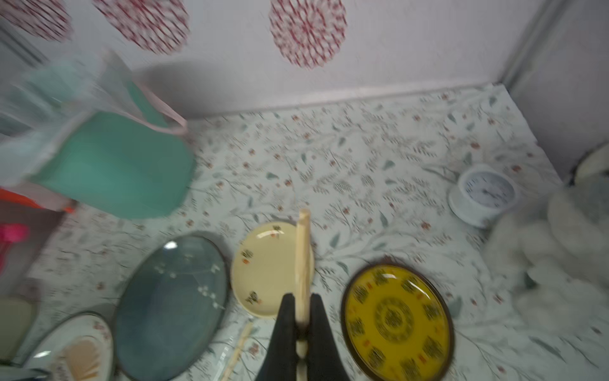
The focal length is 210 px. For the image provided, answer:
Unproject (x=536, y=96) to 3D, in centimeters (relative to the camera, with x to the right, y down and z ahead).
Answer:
(53.0, -19.0, 47.8)

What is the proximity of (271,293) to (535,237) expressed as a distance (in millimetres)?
383

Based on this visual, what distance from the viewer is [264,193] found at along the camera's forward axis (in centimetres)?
48.3

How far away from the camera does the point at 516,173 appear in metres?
0.398

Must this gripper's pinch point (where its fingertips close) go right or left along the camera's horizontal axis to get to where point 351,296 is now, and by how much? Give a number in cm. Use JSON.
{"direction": "right", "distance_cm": 7.9}

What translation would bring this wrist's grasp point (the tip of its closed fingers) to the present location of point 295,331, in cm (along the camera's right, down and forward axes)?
(-0.3, -0.3, -2.1)

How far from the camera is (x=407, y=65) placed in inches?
21.81

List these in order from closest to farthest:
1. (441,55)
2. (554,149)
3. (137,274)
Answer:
(137,274), (554,149), (441,55)

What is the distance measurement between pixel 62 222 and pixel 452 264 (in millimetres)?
904

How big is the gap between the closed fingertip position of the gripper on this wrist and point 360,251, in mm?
310

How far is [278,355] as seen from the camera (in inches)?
2.50

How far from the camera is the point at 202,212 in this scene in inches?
19.26

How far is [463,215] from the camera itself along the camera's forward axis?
36.2 centimetres

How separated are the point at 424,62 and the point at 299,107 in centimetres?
33.9

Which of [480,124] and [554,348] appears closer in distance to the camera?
[554,348]

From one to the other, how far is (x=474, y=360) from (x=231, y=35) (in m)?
0.725

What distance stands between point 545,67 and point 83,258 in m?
1.104

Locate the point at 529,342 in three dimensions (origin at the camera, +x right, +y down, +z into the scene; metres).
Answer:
(0.306, 0.195, 0.285)

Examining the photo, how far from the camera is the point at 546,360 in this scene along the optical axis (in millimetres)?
275

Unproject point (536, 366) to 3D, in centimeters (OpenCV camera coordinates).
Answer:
(30.2, 21.6, 27.3)

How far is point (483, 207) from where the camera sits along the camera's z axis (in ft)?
1.103

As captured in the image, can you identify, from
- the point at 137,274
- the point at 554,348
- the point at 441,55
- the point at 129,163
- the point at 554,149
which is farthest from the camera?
the point at 441,55

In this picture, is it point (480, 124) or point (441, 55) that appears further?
point (441, 55)

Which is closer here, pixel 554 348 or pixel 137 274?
pixel 554 348

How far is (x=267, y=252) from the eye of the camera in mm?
408

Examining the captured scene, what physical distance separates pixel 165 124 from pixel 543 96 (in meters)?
0.806

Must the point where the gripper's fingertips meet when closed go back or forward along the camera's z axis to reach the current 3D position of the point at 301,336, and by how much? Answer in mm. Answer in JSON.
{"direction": "back", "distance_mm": 19}
